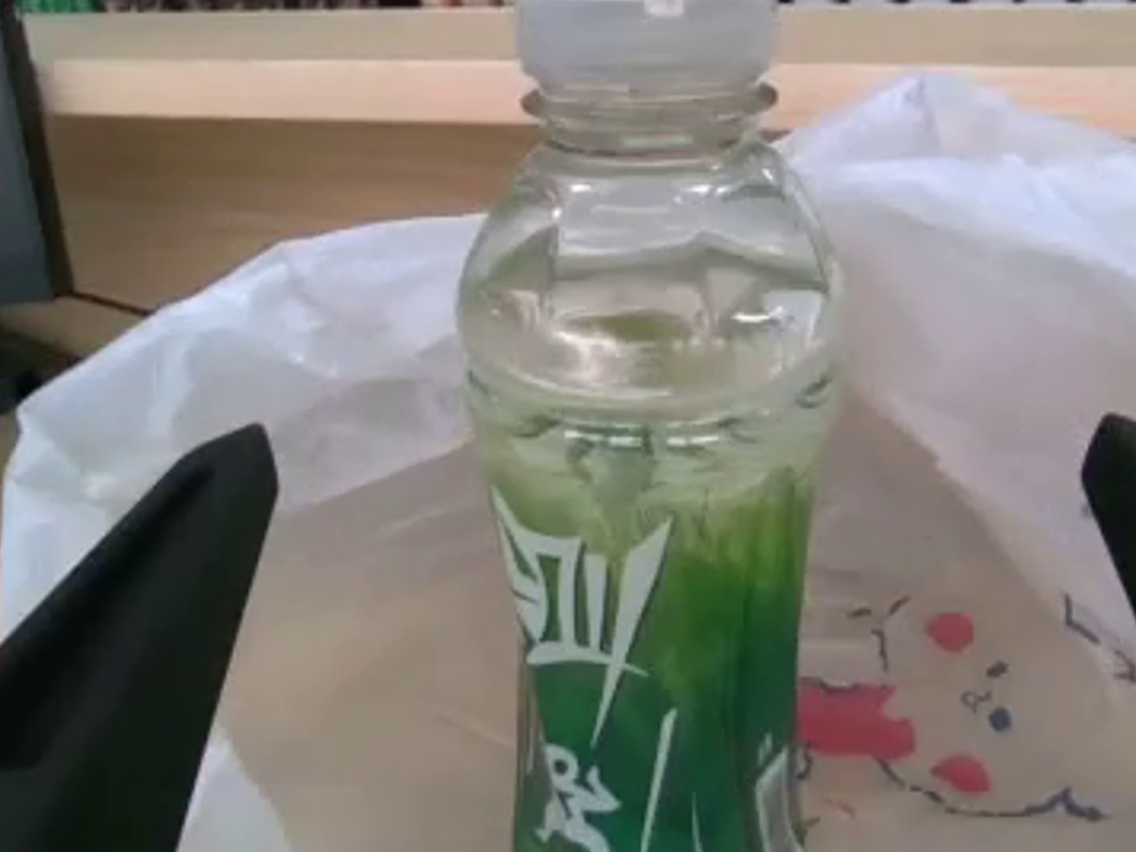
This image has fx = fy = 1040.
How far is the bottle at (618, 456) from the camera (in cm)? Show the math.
Actual size ~ 5.8 cm
Edge pixels: (480, 456), (818, 456)
Apparent size = 818 - 480 = 338 px
Distance from the camera = focal length * actual size / apparent size = 1040 * 5.8 / 338 = 17.8 cm
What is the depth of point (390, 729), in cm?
32.0
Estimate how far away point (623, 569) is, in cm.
17.8
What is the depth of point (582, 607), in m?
0.186
